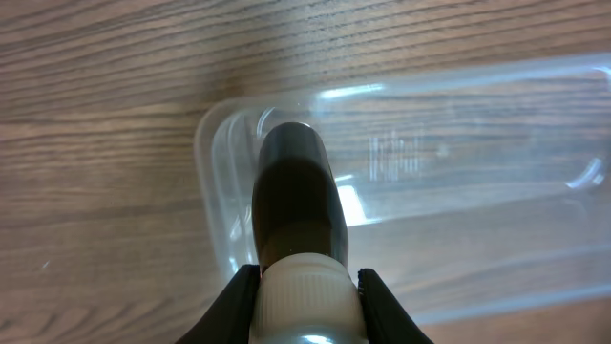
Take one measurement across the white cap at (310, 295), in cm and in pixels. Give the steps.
Actual size ≈ 2.5 cm
Edge pixels: (257, 297), (357, 295)
Size in pixels = √((357 − 257)² + (297 − 295)²) = 100 px
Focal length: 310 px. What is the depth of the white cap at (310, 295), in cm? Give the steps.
Depth = focal length × actual size / size in pixels = 310 × 2.5 / 100 = 7.8 cm
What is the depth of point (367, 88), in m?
0.223
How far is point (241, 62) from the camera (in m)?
0.209
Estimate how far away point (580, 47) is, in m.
0.229
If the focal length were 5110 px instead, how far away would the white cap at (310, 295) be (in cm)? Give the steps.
Depth = focal length × actual size / size in pixels = 5110 × 2.5 / 100 = 127.8 cm
